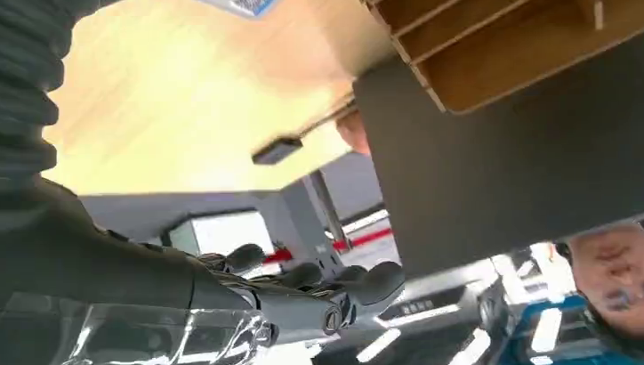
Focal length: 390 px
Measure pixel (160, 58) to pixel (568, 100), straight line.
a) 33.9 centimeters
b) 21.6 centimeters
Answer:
a
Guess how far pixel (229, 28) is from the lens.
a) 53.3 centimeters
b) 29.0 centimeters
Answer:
b
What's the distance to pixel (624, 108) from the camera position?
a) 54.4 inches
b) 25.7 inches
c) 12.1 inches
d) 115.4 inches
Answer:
c
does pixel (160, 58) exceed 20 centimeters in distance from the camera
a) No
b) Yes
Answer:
b
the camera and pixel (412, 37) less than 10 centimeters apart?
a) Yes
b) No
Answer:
b
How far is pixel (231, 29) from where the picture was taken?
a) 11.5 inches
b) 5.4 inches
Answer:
a
